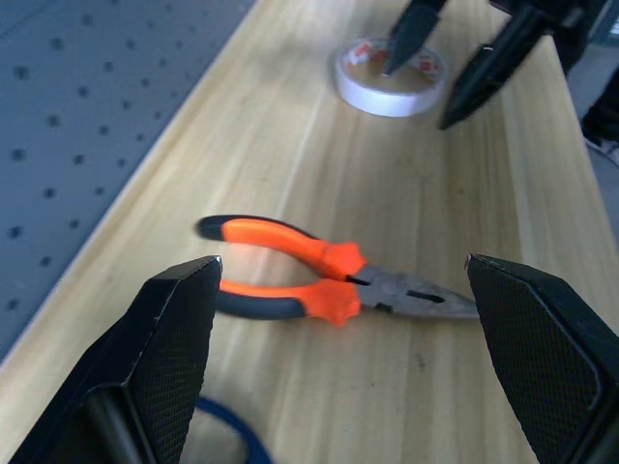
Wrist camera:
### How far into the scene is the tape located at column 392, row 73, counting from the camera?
Approximately 29 cm

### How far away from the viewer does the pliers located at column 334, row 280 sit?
Approximately 18 cm

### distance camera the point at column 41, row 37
Approximately 17 cm

